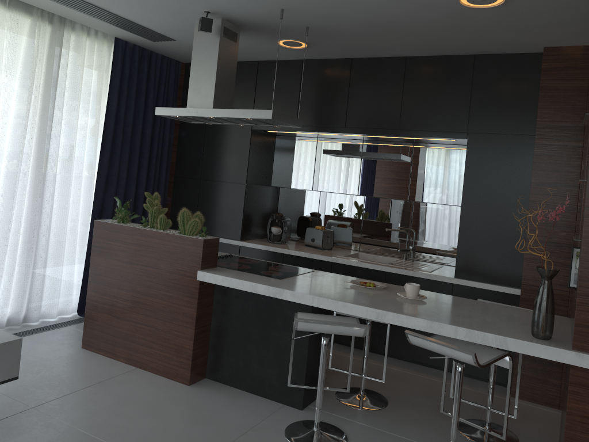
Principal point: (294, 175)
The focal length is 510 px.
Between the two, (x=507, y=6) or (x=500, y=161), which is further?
(x=500, y=161)

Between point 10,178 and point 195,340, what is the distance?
6.53 feet

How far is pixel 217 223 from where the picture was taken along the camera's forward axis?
5.15 metres

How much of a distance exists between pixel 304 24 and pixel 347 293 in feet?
6.41

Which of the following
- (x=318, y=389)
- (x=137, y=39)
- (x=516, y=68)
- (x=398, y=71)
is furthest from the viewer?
(x=137, y=39)

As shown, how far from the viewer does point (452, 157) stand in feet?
15.0

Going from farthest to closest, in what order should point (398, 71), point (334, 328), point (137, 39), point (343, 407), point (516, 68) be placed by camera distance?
point (137, 39)
point (398, 71)
point (516, 68)
point (343, 407)
point (334, 328)

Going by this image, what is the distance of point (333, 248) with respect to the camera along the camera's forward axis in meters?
5.11

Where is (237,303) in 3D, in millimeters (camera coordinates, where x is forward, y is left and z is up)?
(3388, 378, -853)

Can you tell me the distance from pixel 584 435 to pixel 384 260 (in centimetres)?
264

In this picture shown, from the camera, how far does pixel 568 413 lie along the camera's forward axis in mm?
2311

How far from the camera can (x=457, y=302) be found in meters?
3.11

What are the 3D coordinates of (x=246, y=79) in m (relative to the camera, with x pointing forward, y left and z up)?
(5.08, 0.48, 0.96)

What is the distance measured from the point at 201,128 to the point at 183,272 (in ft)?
7.37

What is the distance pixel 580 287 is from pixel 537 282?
1.41 metres

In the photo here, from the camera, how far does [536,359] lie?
361 centimetres

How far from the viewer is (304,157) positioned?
17.3 feet

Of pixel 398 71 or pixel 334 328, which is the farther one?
pixel 398 71

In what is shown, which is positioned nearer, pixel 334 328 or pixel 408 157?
pixel 334 328

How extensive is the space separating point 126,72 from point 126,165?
0.88m

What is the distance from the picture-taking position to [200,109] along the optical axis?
3.69m

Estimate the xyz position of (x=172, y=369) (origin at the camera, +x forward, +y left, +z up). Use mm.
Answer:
(3392, 816, -1295)

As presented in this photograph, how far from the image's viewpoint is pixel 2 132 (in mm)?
3877
